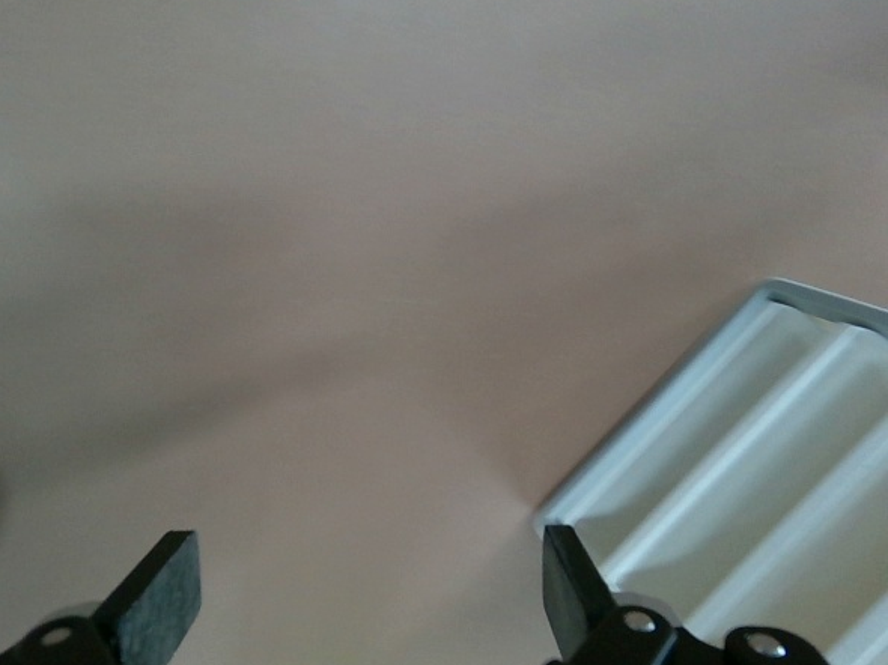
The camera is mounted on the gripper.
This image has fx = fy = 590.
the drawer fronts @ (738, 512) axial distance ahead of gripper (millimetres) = 219
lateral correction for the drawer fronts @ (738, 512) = right
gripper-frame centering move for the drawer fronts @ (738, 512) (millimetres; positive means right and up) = [230, -86]
